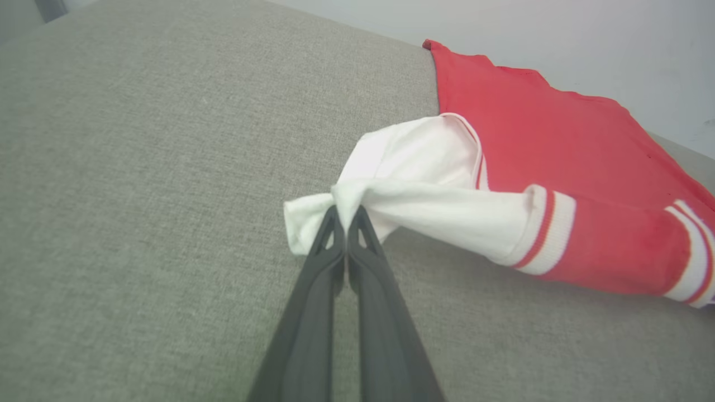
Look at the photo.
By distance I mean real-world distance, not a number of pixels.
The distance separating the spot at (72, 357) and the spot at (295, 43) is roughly 27.8 centimeters.
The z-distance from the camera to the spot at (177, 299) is 11.7 centimeters.
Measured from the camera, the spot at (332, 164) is 17.6 centimeters away.
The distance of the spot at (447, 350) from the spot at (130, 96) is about 24.7 centimeters.
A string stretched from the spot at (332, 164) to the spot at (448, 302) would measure 10.5 centimeters.
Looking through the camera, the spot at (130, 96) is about 17.9 centimeters away.
